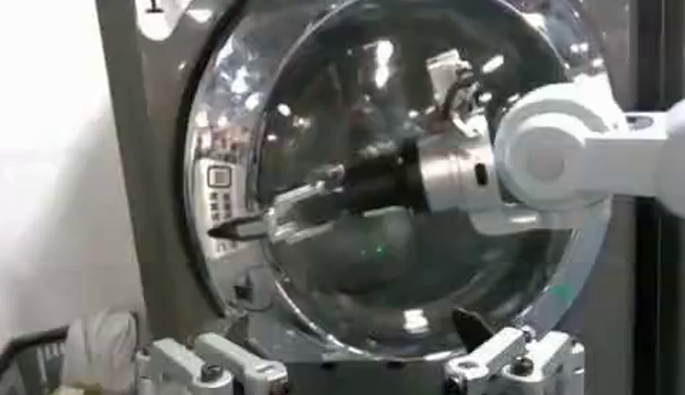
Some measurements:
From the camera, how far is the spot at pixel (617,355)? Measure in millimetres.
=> Approx. 733 millimetres
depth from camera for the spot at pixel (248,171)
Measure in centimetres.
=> Approx. 49.5 centimetres
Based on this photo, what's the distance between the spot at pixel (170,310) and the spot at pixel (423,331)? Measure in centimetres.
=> Approx. 30.8 centimetres
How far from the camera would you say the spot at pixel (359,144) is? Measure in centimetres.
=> Approx. 57.8 centimetres
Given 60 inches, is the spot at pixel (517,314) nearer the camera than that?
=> Yes
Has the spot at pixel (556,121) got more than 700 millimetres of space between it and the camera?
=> No
